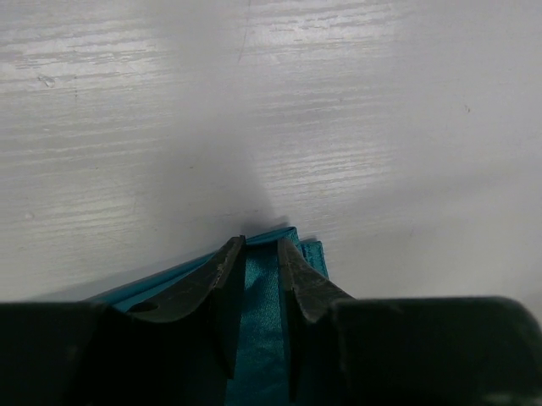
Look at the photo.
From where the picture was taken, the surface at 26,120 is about 11.9cm away.
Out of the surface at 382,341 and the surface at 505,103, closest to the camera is the surface at 382,341.
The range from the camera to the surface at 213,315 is 7.4cm.
